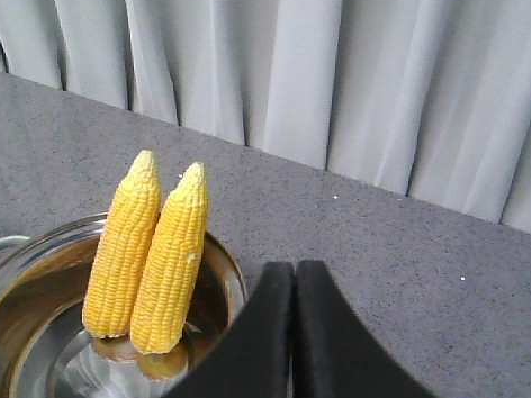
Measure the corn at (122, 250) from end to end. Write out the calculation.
Real span ≈ 17.6 cm
Edges: (100, 336), (148, 150)
Span in the image = sqrt((148 - 100)^2 + (336 - 150)^2) = 192 px
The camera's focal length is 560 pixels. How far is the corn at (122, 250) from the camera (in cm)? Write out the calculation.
Distance from the camera = focal length * real span / span in the image = 560 * 17.6 / 192 = 51.3 cm
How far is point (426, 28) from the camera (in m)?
0.62
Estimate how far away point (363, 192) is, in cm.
79.7
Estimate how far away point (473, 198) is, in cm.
75.7
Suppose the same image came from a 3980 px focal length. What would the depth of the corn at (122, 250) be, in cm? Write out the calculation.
Distance from the camera = focal length * real span / span in the image = 3980 * 17.6 / 192 = 364.8 cm
